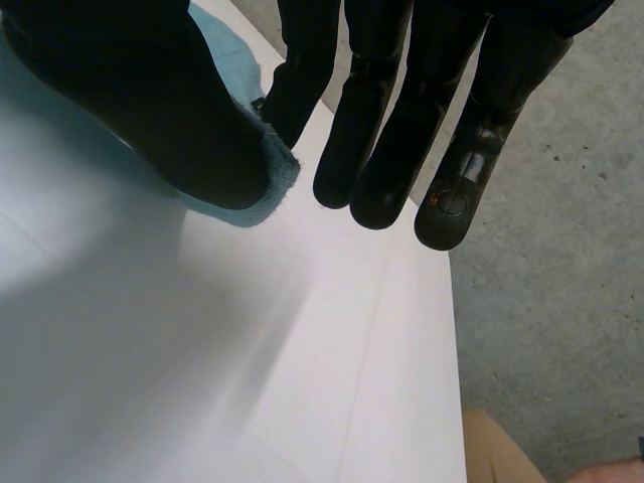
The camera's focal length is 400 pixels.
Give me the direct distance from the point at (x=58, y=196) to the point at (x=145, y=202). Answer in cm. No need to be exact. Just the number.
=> 4
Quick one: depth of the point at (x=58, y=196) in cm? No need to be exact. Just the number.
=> 18
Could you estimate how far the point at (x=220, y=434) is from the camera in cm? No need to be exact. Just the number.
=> 18
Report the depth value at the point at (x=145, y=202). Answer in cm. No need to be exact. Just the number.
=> 22
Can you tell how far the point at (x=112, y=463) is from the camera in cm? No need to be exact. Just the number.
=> 14
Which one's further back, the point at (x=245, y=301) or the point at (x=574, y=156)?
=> point at (x=574, y=156)
